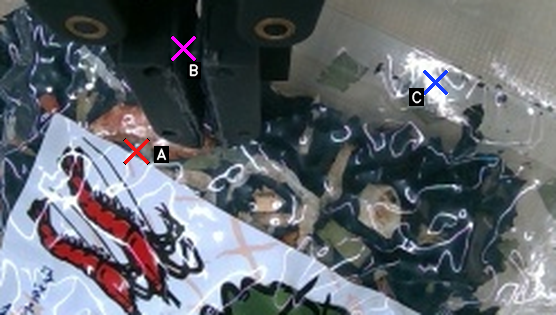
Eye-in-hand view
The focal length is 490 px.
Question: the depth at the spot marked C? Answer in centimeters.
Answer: 11.5 cm

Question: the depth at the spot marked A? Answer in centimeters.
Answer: 11.2 cm

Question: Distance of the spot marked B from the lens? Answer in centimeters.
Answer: 7.6 cm

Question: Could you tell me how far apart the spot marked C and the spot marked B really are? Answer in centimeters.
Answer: 6.5 cm

